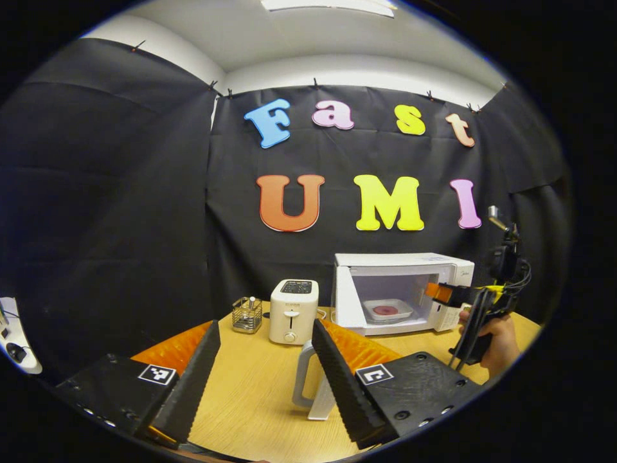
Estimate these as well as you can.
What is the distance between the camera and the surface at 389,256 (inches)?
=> 24.7
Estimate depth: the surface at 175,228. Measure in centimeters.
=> 69.4
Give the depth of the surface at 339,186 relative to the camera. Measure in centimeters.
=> 89.5
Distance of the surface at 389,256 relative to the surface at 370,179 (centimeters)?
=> 44.0
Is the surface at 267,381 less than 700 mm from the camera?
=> Yes
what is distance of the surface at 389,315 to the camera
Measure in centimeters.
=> 51.1
